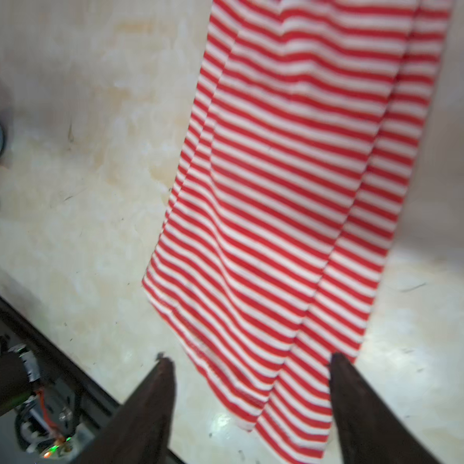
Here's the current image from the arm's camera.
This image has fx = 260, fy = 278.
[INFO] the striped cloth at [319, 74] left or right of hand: right
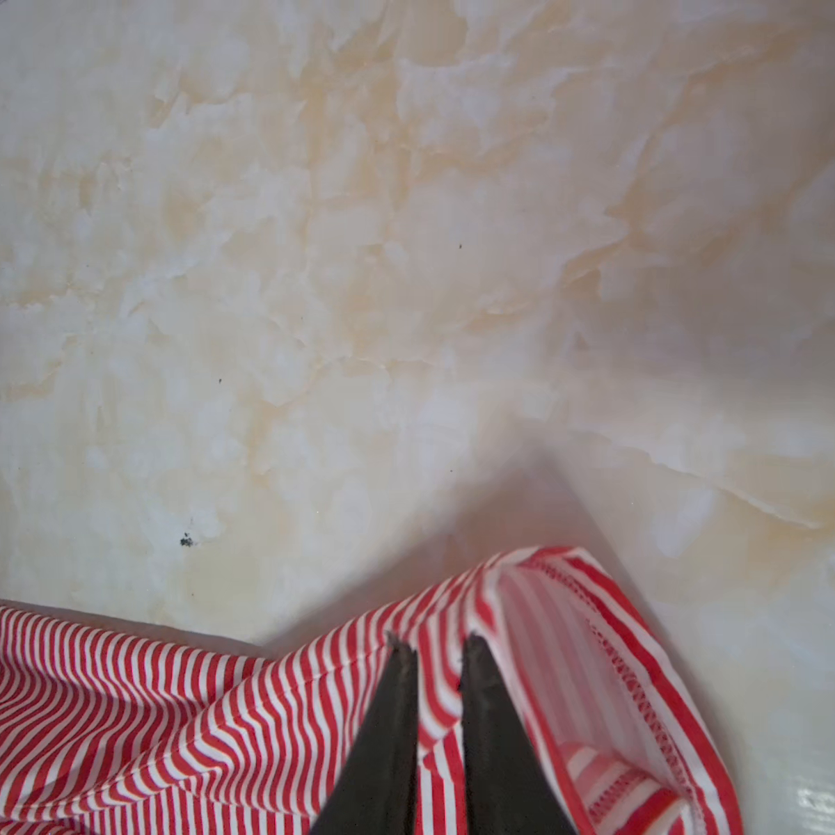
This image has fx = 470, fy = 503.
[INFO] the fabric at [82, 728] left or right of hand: left
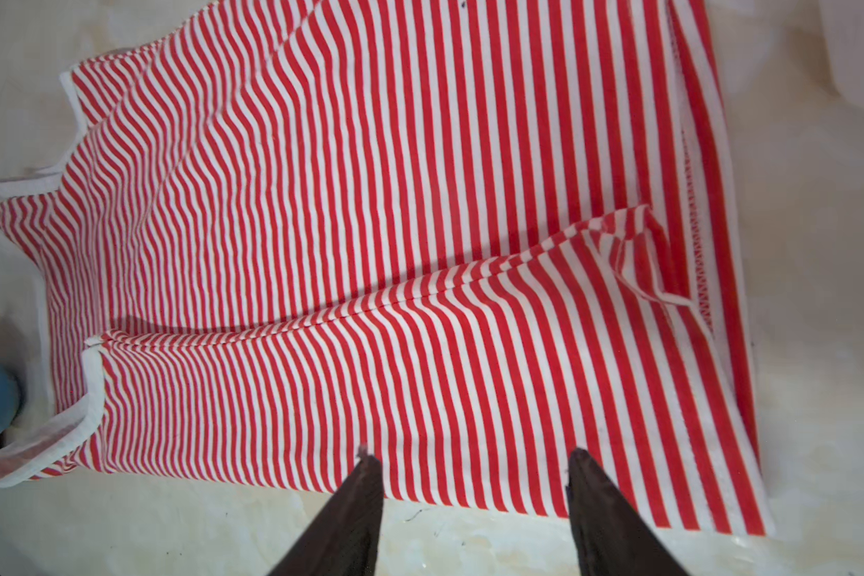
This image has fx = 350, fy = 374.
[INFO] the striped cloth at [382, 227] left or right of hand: left
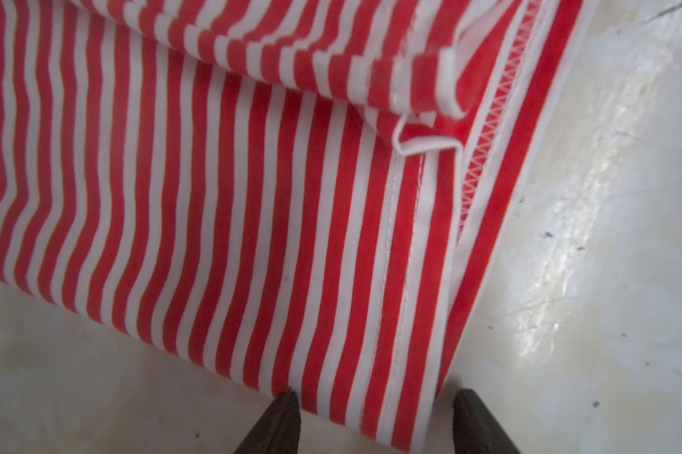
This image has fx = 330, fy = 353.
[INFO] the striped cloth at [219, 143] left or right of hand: left
